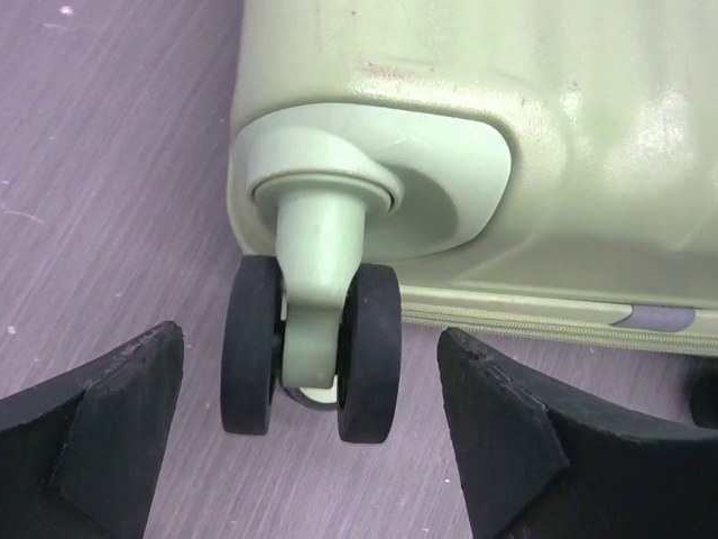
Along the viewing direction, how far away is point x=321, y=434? approximately 33.2 cm
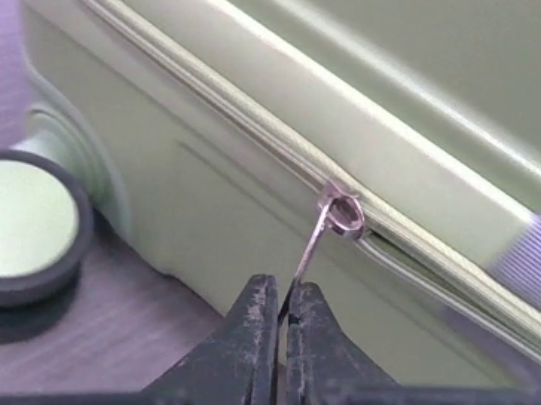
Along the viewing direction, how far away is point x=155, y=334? approximately 25.1 cm
